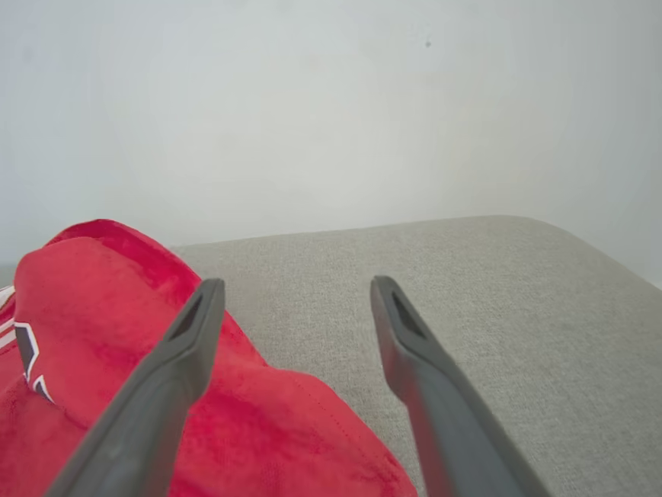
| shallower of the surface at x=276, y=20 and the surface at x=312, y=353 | the surface at x=312, y=353 |
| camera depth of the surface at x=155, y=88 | 21.3 inches |
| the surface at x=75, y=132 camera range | 21.8 inches |
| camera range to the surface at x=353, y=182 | 24.4 inches |
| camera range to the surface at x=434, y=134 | 23.6 inches |
